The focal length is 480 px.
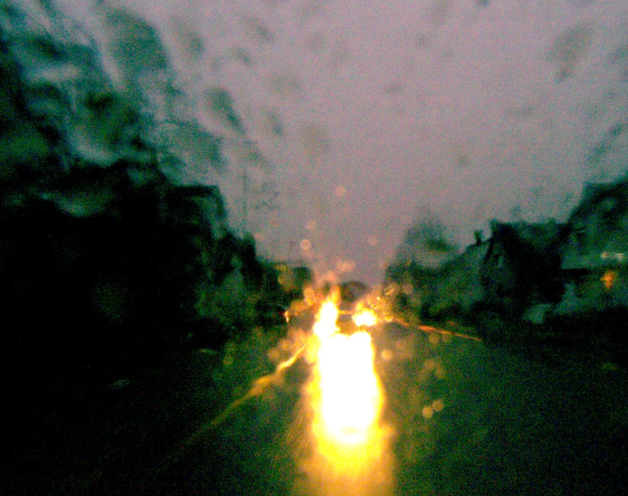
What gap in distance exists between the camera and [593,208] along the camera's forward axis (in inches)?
1129

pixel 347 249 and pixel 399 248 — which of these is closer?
pixel 347 249

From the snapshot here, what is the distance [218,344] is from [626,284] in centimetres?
2187

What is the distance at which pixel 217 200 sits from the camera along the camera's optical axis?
35.7 metres

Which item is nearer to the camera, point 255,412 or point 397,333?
point 255,412

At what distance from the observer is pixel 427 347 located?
48.8ft

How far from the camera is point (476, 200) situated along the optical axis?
74.4 feet

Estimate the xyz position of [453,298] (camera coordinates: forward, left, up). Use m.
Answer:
(60.06, -17.90, -6.44)

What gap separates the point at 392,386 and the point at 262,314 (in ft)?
66.5

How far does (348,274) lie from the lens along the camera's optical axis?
23.8 meters

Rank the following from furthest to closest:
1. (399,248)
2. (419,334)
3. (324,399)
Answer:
(399,248) > (419,334) > (324,399)

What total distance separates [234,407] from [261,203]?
14.1 meters

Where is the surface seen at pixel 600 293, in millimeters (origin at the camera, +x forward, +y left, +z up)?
(27392, -17300, -2706)

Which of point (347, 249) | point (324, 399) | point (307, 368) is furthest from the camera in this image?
point (347, 249)

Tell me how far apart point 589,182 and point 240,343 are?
2290 cm

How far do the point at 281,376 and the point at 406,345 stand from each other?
6.27 metres

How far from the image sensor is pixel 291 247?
181 ft

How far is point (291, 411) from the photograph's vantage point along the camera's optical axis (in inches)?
290

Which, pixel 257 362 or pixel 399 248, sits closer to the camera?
pixel 257 362

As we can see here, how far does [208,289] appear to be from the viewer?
103 ft

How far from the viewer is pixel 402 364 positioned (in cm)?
1127

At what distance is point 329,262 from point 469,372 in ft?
47.9

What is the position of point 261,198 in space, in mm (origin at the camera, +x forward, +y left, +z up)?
(20668, 2077, 1926)
